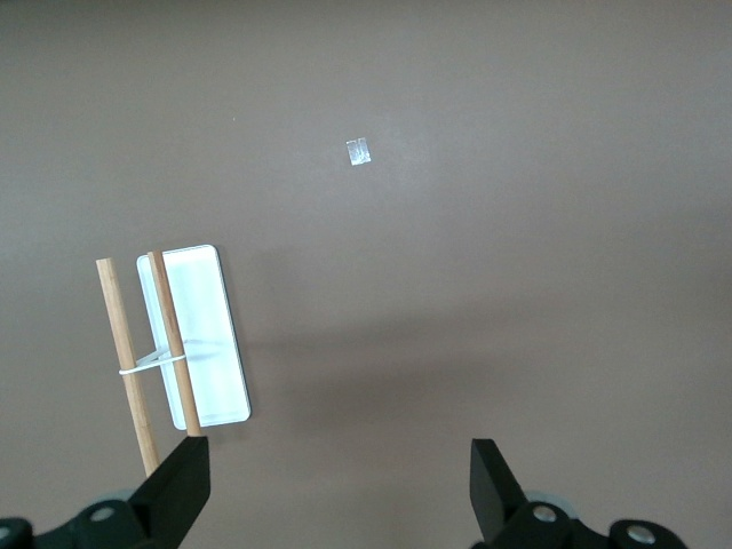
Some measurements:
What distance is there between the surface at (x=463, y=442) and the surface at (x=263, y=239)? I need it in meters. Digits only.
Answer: 0.376
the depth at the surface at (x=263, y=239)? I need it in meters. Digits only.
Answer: 0.568
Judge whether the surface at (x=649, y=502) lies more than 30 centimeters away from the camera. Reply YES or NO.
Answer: YES.
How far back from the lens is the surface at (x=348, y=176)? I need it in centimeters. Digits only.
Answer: 55.5
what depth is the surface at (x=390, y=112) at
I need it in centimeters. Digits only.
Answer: 54.4
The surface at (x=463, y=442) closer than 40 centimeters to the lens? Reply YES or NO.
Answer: NO.
